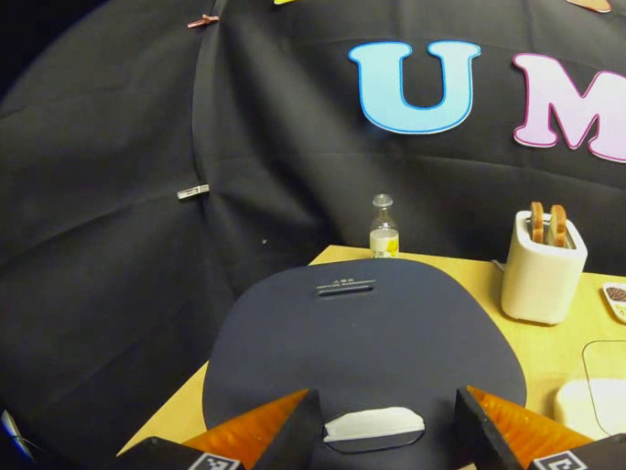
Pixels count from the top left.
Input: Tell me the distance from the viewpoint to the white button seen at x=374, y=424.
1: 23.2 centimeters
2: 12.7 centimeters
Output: 2
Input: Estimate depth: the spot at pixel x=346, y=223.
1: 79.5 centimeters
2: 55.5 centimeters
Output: 1
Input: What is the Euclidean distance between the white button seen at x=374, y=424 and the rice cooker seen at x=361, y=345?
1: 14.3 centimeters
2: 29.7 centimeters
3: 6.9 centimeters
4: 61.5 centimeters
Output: 3
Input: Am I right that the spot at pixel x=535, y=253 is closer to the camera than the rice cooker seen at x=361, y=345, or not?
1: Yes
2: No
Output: 2
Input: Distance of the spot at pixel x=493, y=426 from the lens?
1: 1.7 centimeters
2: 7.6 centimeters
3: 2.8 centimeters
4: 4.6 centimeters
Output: 2
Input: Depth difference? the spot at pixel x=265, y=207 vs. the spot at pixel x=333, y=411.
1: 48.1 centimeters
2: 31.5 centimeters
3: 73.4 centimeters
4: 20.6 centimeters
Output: 3
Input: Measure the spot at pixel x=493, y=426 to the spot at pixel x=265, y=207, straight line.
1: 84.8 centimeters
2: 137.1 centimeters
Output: 1
